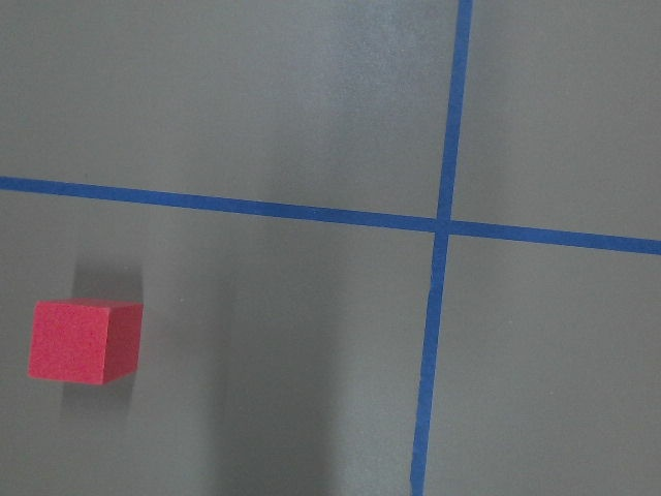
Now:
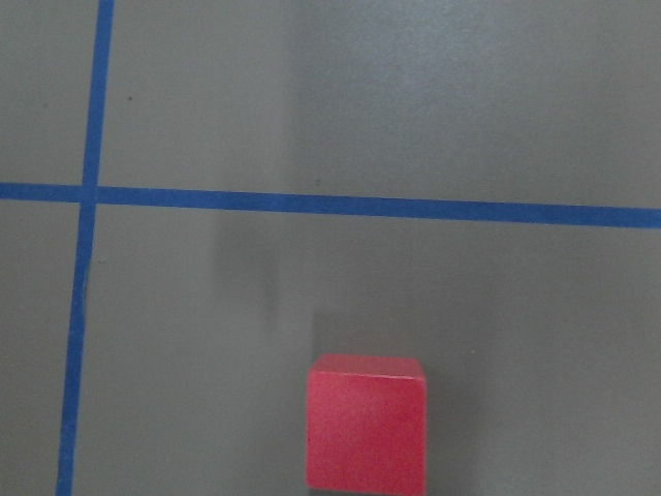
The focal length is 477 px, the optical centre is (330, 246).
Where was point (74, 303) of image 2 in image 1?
out of view
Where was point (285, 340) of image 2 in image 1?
[53, 287]
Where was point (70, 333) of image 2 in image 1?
out of view
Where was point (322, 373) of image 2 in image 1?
[44, 302]
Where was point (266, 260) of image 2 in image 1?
[45, 229]
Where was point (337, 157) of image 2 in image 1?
[100, 158]
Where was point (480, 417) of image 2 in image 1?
[182, 347]
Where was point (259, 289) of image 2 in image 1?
[38, 250]
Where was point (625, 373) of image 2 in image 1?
[280, 320]
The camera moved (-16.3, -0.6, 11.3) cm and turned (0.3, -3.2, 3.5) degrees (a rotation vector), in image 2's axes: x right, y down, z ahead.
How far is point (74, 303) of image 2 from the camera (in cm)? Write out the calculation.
In image 1: out of view, so can't triangulate
Depth by eye ≈ 27.5 cm
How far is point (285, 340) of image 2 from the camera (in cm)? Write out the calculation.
In image 1: (53, 287)
Lens distortion: small
With the camera's turn undone = (53, 287) rotated by (-0.3, 3.2, -3.5) degrees = (90, 304)
Parallax in x = 90 − 285 = -195 px
Pixels from centre = 90 − 330 = -240 px
Depth = (focal length × move right − pixels from centre × move ahead) / parallax = (477 × (-16.3) − (-240) × 11.3) / (-195) = (-7775.1 − (-2712)) / (-195) = -5063.1 / (-195) = 26.0 cm
